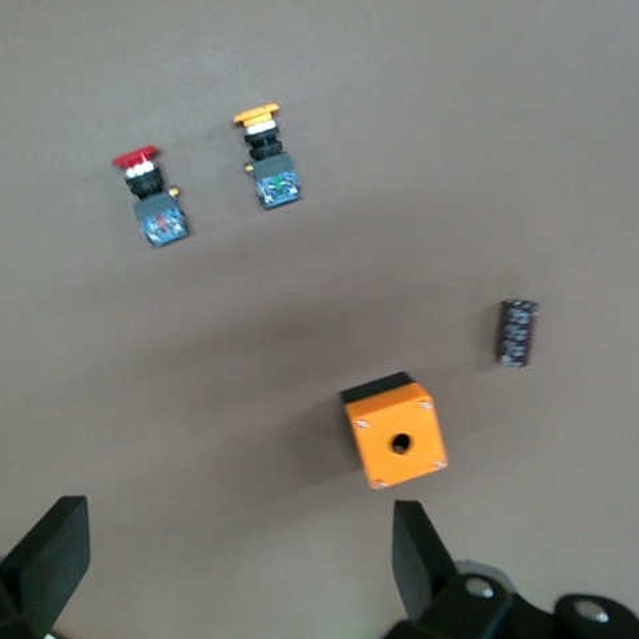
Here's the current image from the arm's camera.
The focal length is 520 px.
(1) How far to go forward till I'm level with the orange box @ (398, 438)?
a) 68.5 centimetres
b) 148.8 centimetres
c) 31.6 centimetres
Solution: c
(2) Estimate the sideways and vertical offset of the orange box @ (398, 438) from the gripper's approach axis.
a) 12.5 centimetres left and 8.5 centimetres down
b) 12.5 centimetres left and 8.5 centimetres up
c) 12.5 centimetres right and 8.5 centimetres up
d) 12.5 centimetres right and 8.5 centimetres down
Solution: d
